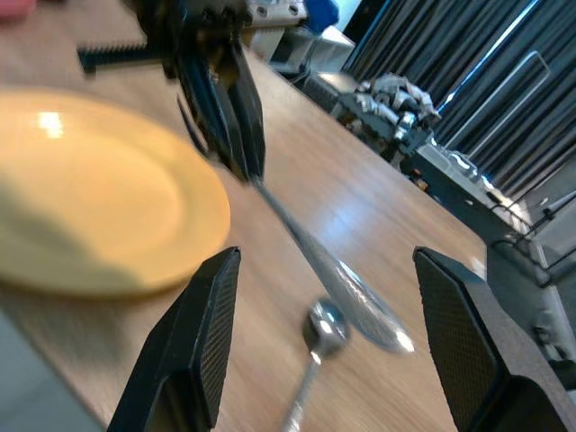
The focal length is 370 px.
Q: Range to point [373, 173], in centimeters?
A: 64.1
Q: Judge whether point [335, 148] lies more than 40 cm away from the camera. Write 1 for yes and 0 for no.
A: 1
Q: How far apart, point to point, are point [503, 340] and point [119, 371], in centimeters?
A: 19.2
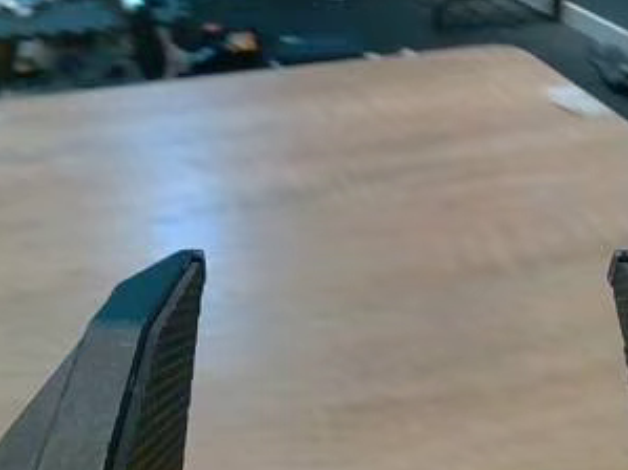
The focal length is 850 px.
Q: Range to point [421, 154], in centimeters?
A: 43.0
Q: Judge whether point [316, 372] lies more than 10 cm away from the camera. Write 1 for yes and 0 for no.
A: 1
Q: How far apart, point to point, are point [421, 154] and point [316, 372], in centimeters?
A: 17.8
